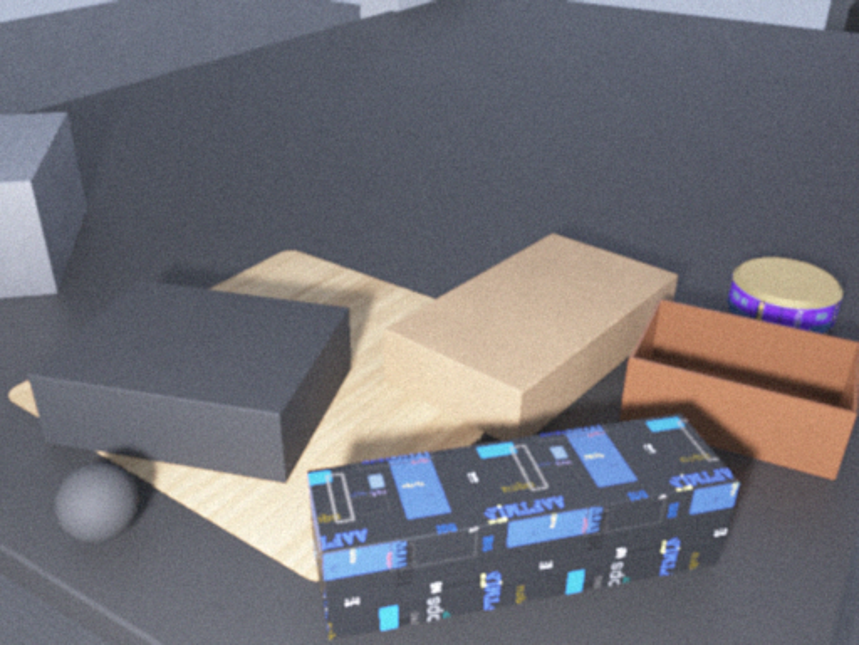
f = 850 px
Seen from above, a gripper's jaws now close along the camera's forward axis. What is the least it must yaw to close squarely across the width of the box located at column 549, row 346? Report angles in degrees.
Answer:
50
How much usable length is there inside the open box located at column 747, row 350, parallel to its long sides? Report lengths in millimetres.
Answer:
134
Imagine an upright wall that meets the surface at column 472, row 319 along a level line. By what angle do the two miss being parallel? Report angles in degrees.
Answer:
90
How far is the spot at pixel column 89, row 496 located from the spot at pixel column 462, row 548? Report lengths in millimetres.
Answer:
204
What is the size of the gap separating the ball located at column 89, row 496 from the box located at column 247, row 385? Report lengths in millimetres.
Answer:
39
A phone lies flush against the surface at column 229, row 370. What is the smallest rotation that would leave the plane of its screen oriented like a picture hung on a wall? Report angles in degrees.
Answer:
90
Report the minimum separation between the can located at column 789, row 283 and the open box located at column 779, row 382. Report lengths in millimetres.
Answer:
71
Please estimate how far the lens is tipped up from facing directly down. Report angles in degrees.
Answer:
59
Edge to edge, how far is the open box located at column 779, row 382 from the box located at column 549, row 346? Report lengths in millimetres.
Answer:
11
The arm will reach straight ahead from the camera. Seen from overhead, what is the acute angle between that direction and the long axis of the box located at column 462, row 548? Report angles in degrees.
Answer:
75
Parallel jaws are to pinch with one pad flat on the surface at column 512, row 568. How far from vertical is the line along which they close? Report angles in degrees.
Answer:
90
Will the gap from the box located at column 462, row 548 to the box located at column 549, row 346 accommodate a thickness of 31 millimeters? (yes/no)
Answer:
Yes.
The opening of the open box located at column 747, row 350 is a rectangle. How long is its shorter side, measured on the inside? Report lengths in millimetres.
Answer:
86
